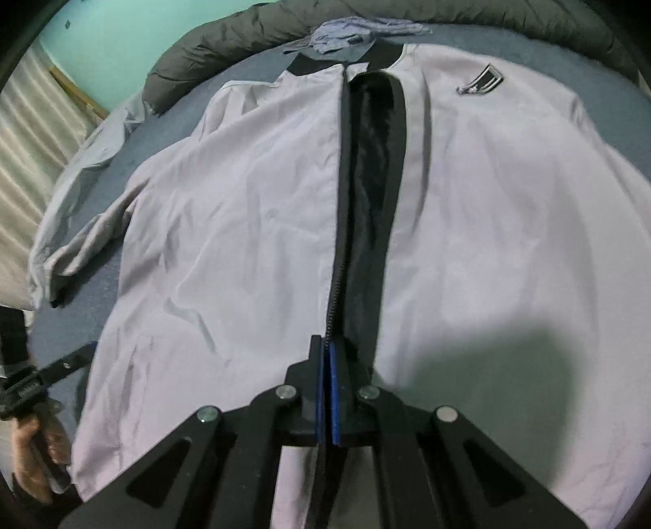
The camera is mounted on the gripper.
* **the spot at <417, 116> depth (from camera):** 13.5 cm
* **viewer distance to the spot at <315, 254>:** 13.4 cm
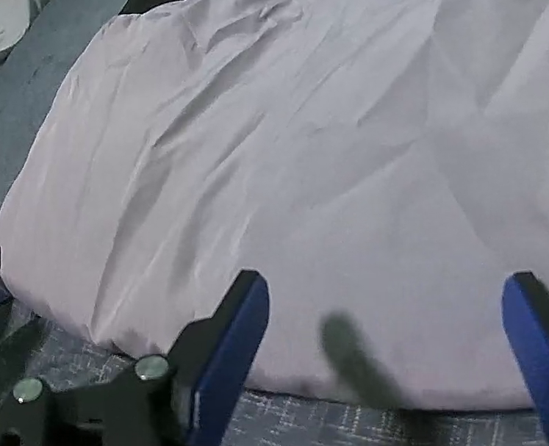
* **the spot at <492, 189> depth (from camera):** 12.1 cm
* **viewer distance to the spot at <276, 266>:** 16.4 cm
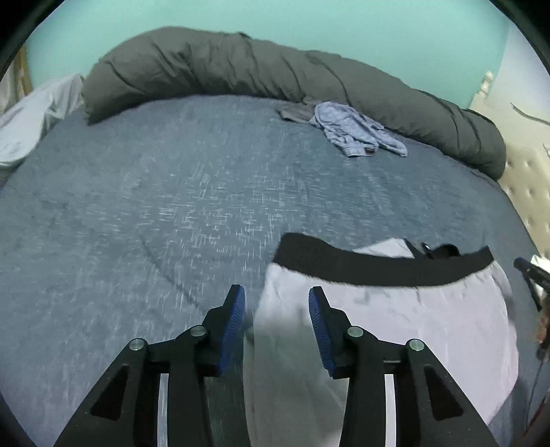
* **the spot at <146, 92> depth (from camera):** 37.6 cm
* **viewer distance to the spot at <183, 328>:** 17.9 cm
